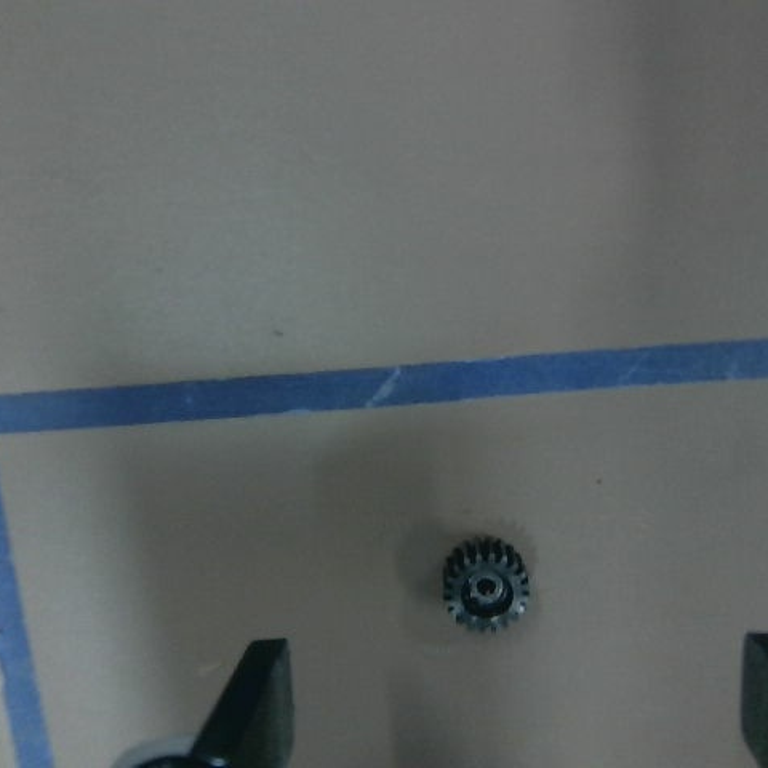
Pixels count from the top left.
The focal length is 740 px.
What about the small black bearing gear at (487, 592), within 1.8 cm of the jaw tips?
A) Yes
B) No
B) No
